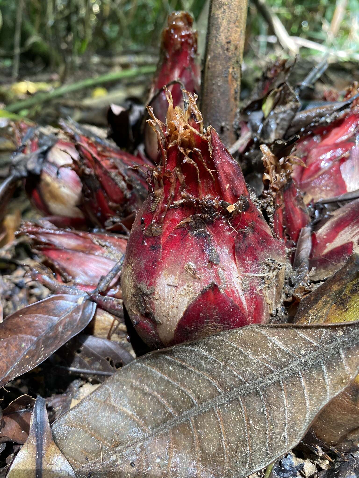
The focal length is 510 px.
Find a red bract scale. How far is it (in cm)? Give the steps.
Location: (197, 241)
Opposite edges: (190, 95), (201, 336)
Size in the image = sqrt((201 - 190)^2 + (336 - 95)^2) = 241 px
Actual size: about 9.5 cm
Distance from the camera = focal length * actual size / size in the image = 510 * 9.5 / 241 = 20.1 cm
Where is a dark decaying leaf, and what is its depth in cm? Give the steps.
Location: (93, 356)
Opposite edges: (56, 354), (132, 359)
Size in the image = sqrt((132 - 56)^2 + (359 - 354)^2) = 76 px
Actual size: about 3.6 cm
Distance from the camera = focal length * actual size / size in the image = 510 * 3.6 / 76 = 24.2 cm
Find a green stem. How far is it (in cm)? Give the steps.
Location: (79, 87)
Opposite edges: (6, 108), (154, 67)
Size in the image = sqrt((154 - 6)^2 + (108 - 67)^2) = 154 px
Actual size: about 17.1 cm
Distance from the camera = focal length * actual size / size in the image = 510 * 17.1 / 154 = 56.6 cm
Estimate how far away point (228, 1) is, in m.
0.257
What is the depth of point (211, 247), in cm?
20.0
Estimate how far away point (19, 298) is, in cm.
30.1
